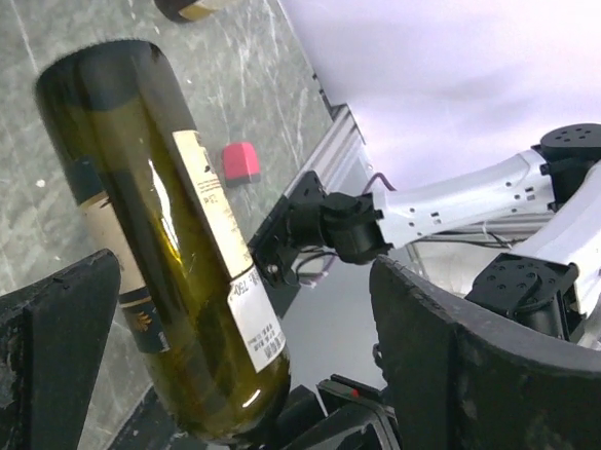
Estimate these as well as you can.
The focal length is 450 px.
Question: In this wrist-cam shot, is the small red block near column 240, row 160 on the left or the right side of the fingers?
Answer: Left

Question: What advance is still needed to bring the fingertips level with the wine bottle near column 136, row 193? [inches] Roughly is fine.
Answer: Around 2 inches

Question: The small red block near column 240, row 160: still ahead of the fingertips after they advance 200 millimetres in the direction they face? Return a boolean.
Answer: True

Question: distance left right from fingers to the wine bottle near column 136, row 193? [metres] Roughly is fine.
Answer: Left 0.05 metres

